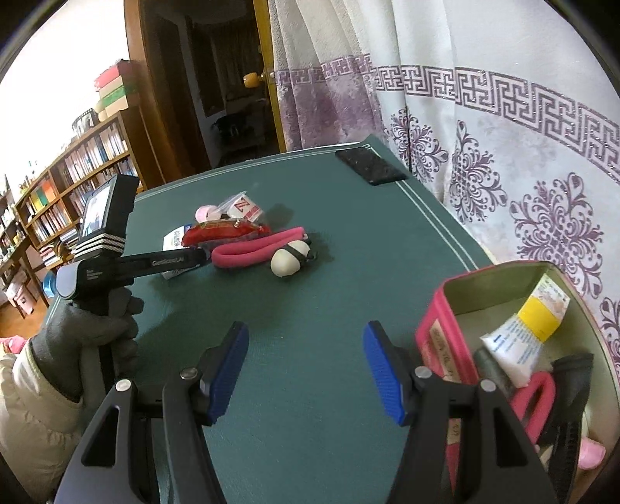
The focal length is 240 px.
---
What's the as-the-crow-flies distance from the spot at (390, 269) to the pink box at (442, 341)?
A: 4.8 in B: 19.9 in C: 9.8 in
A: 4.8 in
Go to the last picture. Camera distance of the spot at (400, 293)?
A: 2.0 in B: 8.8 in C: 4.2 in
B: 8.8 in
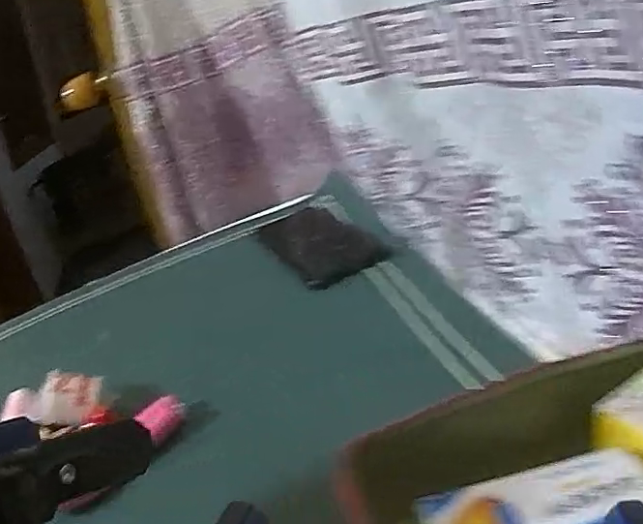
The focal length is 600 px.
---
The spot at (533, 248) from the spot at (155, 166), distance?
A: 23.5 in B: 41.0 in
A: 23.5 in
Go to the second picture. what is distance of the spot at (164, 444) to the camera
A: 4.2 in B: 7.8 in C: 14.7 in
C: 14.7 in
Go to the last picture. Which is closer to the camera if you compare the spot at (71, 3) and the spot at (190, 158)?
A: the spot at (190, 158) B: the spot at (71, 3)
A: the spot at (190, 158)
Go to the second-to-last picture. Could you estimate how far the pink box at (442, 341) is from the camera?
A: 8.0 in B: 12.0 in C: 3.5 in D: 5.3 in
D: 5.3 in
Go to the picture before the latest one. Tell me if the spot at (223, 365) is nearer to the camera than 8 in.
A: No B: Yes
B: Yes
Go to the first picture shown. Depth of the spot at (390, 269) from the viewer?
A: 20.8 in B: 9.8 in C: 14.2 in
B: 9.8 in
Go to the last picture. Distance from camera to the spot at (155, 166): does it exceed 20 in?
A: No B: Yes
B: Yes
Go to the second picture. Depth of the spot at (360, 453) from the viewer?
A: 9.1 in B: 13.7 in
A: 9.1 in
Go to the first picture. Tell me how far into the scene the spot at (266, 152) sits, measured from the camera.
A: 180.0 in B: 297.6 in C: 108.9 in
C: 108.9 in
